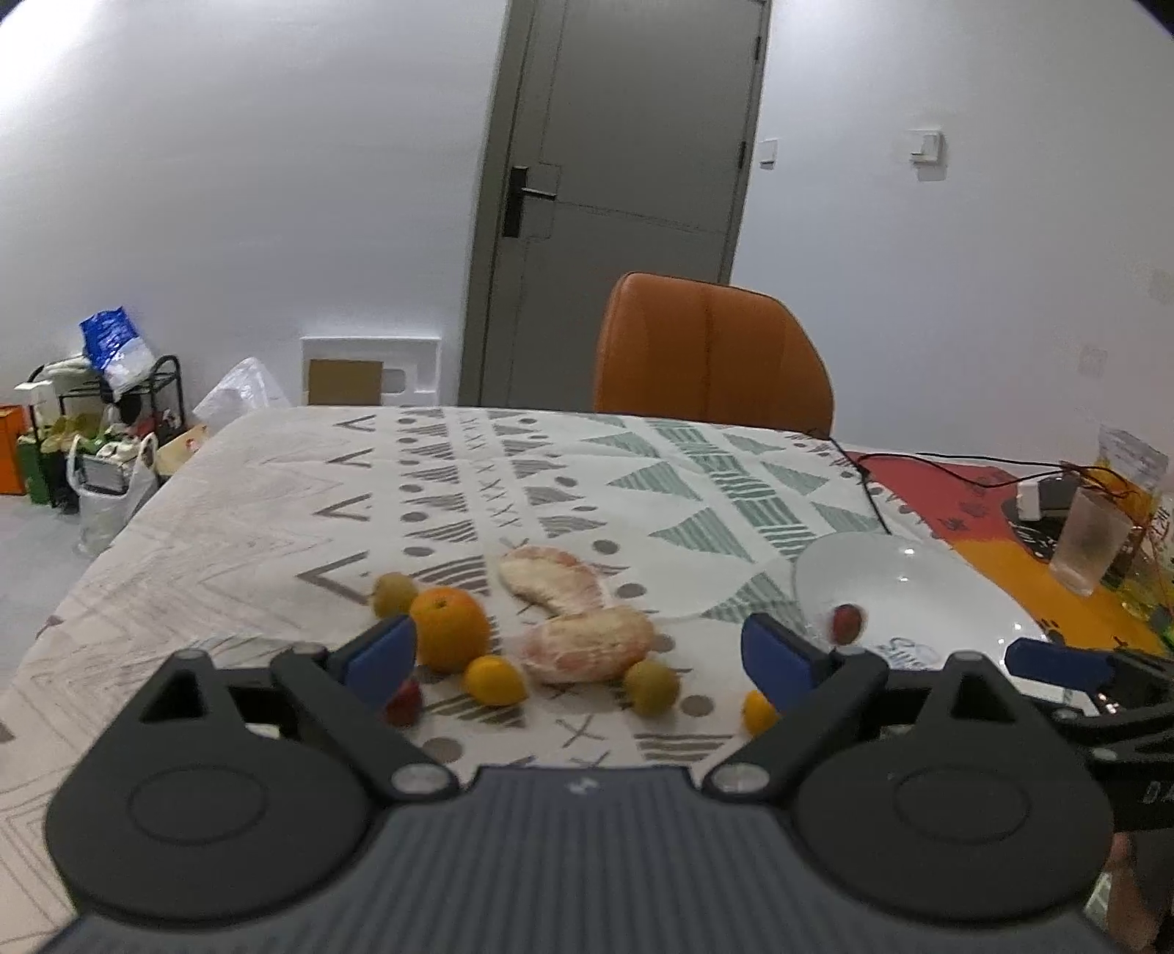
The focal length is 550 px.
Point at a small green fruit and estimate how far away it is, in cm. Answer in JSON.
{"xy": [652, 686], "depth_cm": 23.7}
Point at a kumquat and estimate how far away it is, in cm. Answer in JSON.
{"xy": [495, 680], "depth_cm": 22.7}
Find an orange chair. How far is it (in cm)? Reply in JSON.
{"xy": [712, 352], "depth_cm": 90.0}
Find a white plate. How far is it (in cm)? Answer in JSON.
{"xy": [932, 579], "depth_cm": 33.8}
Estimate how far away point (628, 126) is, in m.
1.454
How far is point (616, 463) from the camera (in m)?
0.488
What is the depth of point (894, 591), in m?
0.338
